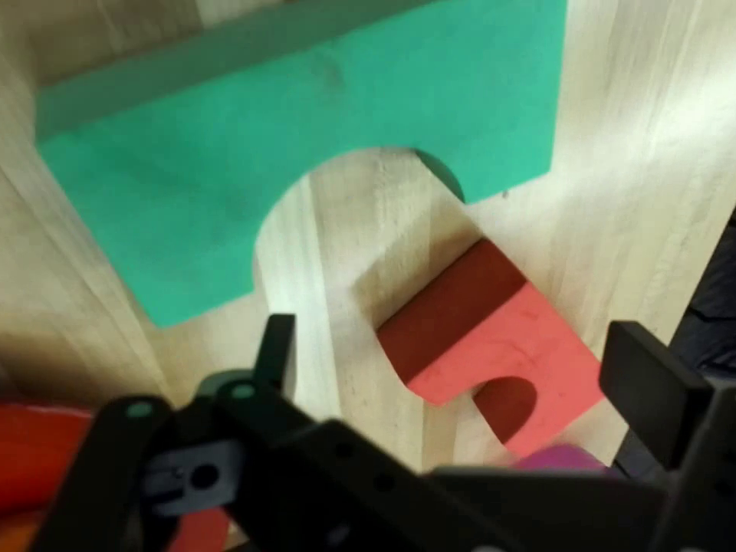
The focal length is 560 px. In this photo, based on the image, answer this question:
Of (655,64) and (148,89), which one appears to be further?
(655,64)

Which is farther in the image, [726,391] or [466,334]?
[466,334]

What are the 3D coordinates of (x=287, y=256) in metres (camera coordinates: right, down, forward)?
(-0.033, -0.008, 0.233)

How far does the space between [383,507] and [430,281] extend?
8.02 inches

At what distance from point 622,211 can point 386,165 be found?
5.85 inches

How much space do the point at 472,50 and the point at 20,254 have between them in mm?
159

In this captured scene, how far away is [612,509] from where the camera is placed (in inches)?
3.47

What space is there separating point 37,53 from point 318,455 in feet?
0.461

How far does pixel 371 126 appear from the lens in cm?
16.4

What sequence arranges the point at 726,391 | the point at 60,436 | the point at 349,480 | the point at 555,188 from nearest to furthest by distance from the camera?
the point at 349,480, the point at 726,391, the point at 60,436, the point at 555,188

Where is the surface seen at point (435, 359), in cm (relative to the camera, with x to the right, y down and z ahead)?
(3.0, 3.8, 25.7)

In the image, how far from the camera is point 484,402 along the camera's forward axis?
0.356m

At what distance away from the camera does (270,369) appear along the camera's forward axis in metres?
0.124

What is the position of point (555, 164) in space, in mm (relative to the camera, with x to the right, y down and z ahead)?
(86, -51, 261)

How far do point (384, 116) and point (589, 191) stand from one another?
157mm

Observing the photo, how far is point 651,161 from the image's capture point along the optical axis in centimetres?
28.6

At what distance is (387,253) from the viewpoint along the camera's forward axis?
25.4 centimetres

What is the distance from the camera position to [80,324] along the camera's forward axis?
0.211 m

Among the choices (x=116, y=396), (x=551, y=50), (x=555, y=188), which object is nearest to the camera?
(x=551, y=50)

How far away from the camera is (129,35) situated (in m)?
0.161

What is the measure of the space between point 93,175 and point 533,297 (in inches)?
7.29

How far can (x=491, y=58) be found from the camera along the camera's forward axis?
168 millimetres
